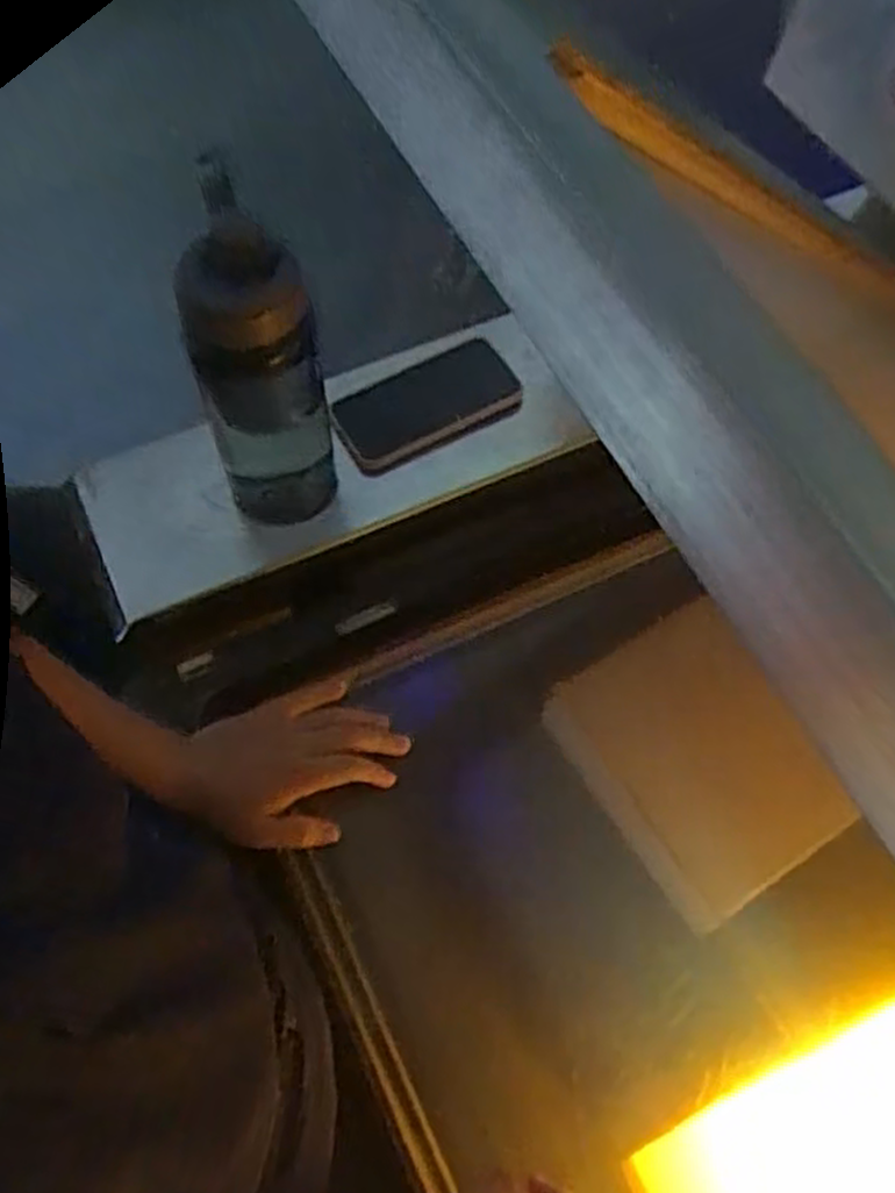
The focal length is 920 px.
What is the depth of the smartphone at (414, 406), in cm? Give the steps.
Edges: (343, 446), (512, 369)
Real size across the line of sight ~ 15.4 cm
Size in the image = sqrt((512 - 343)**2 + (446 - 369)**2) = 186 px
Depth = focal length * real size / size in the image = 920 * 15.4 / 186 = 76.2 cm
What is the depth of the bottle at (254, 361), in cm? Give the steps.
Edges: (204, 151), (309, 521)
Real size across the line of sight ~ 26.9 cm
Size in the image = sqrt((309 - 204)**2 + (521 - 151)**2) = 385 px
Depth = focal length * real size / size in the image = 920 * 26.9 / 385 = 64.3 cm
